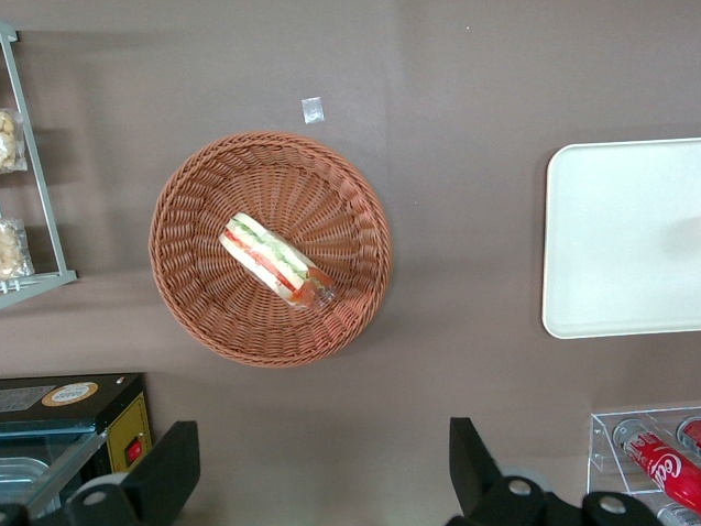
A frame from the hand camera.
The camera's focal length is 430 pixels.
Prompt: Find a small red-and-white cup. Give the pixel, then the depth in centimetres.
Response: I don't see any small red-and-white cup in this image.

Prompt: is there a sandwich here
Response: Yes

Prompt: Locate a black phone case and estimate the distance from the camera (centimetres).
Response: No black phone case in view, so I can't say.

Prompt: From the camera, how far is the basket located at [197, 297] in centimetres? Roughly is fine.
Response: The scene depth at the basket located at [197, 297] is 57 centimetres.

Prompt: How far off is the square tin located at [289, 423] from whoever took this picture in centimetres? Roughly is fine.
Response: I don't see a square tin.

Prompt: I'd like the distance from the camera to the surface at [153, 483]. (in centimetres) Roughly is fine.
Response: The surface at [153, 483] appears at a camera distance of 11 centimetres.

